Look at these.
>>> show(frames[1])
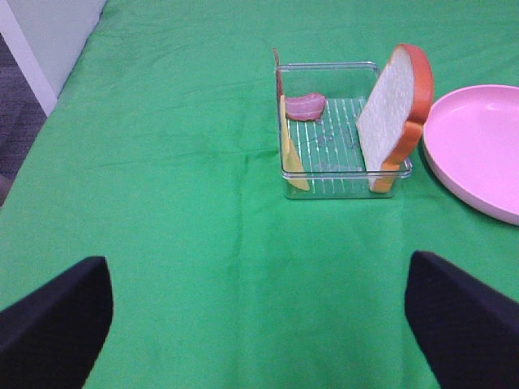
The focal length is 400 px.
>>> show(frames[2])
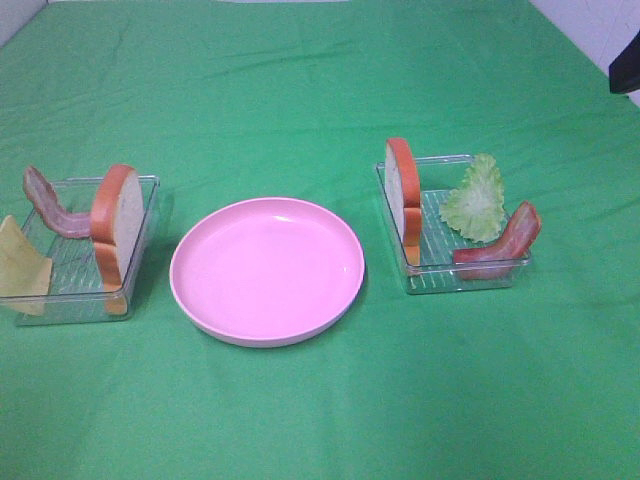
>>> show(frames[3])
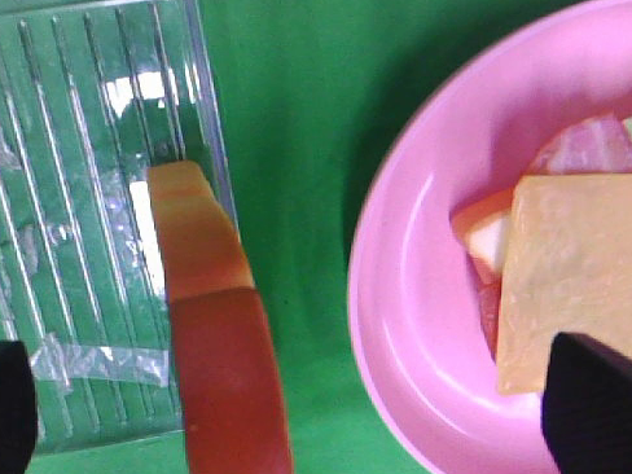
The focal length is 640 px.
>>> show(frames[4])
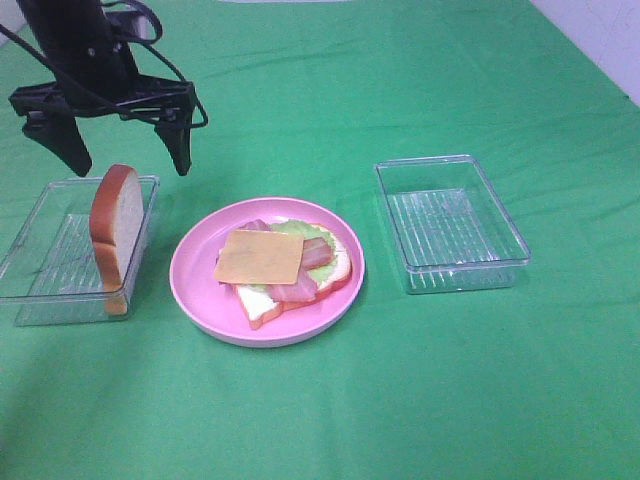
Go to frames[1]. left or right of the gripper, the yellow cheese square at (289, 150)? I'd say right.
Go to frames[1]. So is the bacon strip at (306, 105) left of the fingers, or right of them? Right!
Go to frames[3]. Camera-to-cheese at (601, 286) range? Estimated at 8.9 inches.
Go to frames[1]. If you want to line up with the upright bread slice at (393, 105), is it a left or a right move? Hmm, right.
